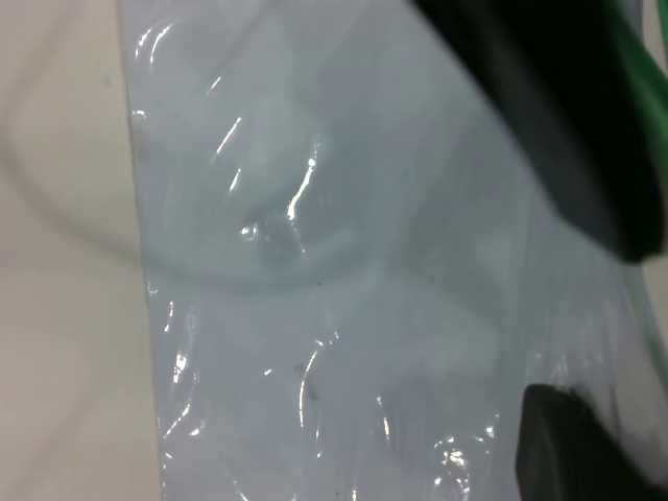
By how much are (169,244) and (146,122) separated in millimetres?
56

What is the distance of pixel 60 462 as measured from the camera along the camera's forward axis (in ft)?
0.783

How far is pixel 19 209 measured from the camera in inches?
10.46

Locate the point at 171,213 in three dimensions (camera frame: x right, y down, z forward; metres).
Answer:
(-0.062, -0.017, 0.252)

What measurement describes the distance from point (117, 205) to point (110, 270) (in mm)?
28

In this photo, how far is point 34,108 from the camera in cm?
27.7

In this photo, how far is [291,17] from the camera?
0.271 metres

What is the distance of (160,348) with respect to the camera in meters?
0.244

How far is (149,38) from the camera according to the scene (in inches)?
10.97

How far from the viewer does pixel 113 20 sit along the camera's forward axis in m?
0.283

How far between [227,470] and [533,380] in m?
0.110

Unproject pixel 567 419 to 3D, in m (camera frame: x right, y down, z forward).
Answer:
(0.040, 0.027, 0.108)

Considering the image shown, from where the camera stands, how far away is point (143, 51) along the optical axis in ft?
0.910

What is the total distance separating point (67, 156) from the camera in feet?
0.884

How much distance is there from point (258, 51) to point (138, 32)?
57 millimetres

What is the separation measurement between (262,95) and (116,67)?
71 millimetres

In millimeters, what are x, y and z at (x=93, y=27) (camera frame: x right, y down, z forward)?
(-104, -101, 283)

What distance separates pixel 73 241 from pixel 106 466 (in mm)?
89
